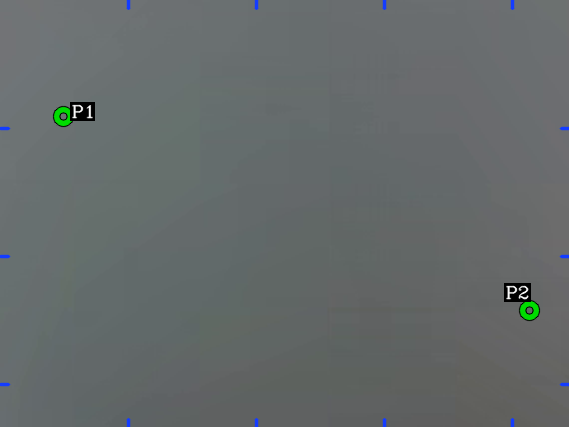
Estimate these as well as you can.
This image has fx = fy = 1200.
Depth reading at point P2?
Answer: 0.301 meters.
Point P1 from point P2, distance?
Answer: They're about 0.147 meters apart.
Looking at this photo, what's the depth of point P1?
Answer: 0.357 meters, roughly.
